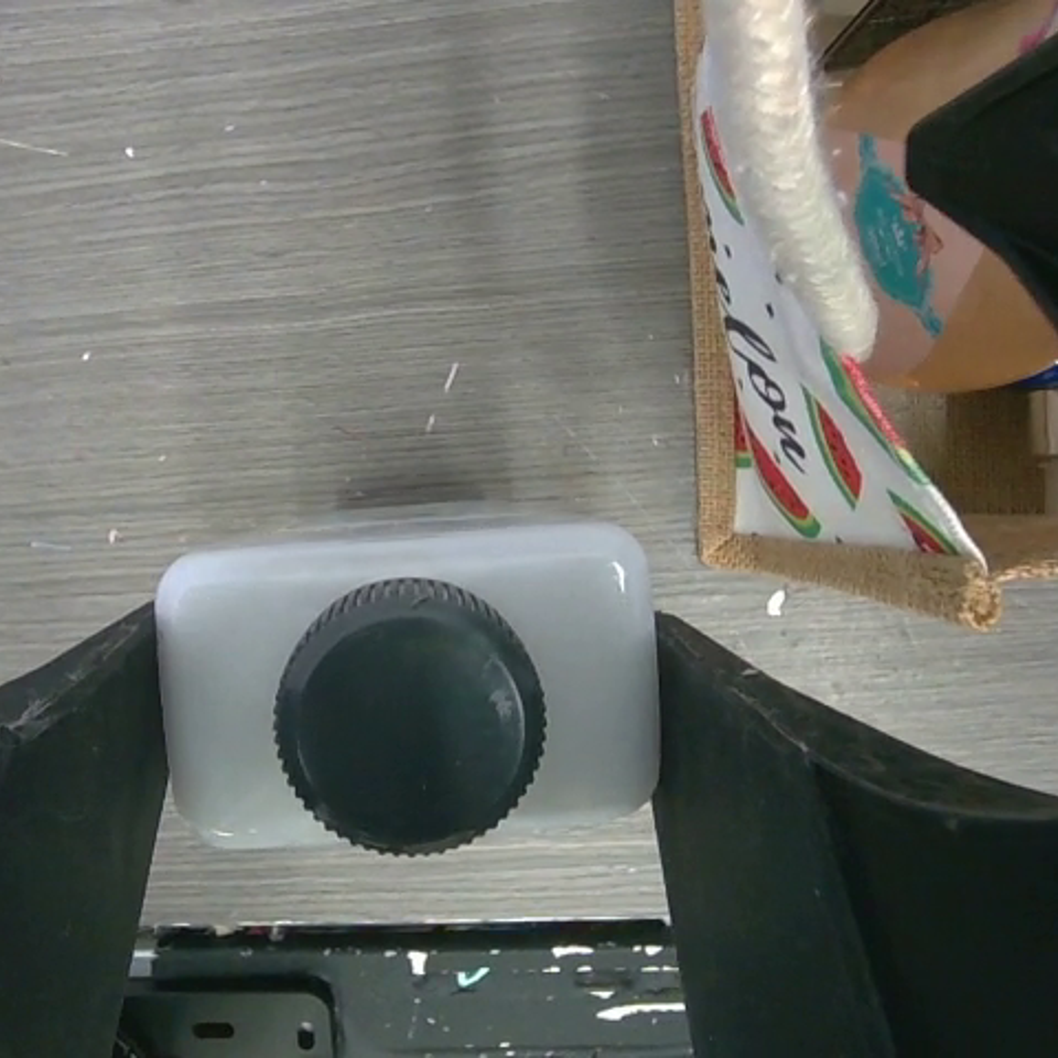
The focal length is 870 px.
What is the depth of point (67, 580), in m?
0.319
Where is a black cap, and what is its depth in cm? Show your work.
Pixel: (411, 710)
Edges: (409, 580), (409, 854)
Size in the image = 854 - 580 = 274 px
Physical size: about 3.5 cm
Distance = focal length * physical size / size in the image = 870 * 3.5 / 274 = 11.1 cm
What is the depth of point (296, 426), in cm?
30.7
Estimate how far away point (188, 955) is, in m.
0.328
